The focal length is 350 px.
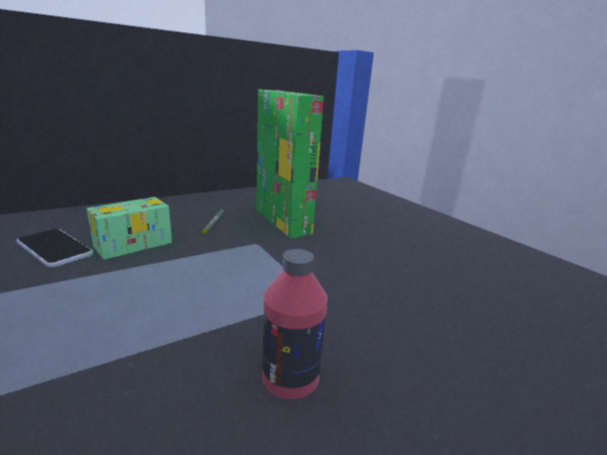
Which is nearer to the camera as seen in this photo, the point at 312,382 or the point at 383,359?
the point at 312,382

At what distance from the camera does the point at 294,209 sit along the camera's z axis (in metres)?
0.724

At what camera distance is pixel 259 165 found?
835 millimetres

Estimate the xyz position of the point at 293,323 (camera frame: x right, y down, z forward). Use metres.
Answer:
(-0.009, 0.091, 0.333)

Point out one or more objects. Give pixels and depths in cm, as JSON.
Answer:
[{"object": "box", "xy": [288, 158], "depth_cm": 70.2}, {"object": "bottle", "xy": [293, 328], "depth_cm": 33.5}, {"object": "phone", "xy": [54, 247], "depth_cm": 62.4}]

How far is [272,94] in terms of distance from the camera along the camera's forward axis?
0.724 m

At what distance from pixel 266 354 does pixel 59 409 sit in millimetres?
204

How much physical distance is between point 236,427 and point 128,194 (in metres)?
0.848

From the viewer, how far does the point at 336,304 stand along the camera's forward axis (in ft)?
1.749

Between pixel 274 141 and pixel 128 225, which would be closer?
pixel 128 225

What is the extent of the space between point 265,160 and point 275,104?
0.434ft

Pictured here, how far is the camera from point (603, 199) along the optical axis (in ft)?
7.258

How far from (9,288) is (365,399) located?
52.5cm

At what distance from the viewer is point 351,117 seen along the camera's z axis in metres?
2.018

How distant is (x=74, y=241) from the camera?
25.67 inches

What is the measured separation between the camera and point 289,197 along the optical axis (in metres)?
0.722

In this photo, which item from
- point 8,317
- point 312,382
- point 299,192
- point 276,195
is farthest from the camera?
point 276,195

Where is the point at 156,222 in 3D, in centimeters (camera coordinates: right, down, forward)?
(-27.2, -1.0, 65.4)
